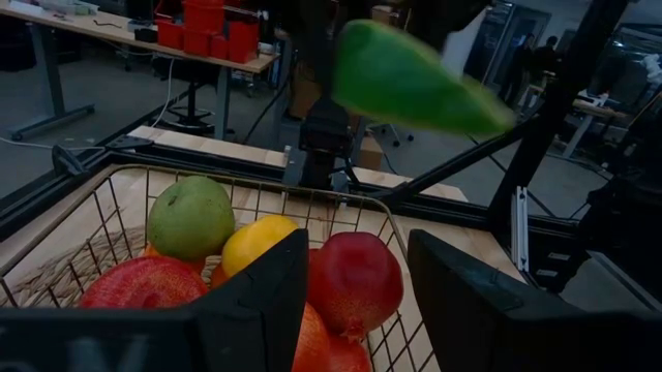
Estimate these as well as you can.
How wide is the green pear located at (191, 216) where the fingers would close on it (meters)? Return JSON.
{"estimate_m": 0.07}
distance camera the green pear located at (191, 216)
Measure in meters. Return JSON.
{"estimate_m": 0.28}
